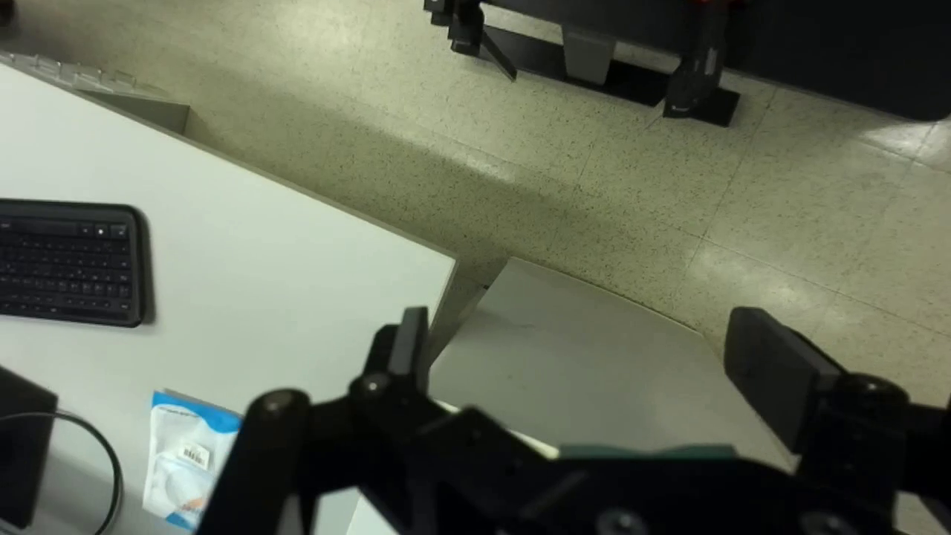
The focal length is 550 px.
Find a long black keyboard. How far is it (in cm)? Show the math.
Position in the image: (70, 242)
Endpoints: (69, 320), (75, 202)
Apparent size = sqrt((75 - 69)^2 + (320 - 202)^2) = 118 px
Physical size: about 15.4 cm
Depth = focal length * physical size / apparent size = 550 * 15.4 / 118 = 71.8 cm
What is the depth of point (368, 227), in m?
0.622
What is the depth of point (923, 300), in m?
1.118
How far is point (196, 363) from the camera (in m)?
0.700
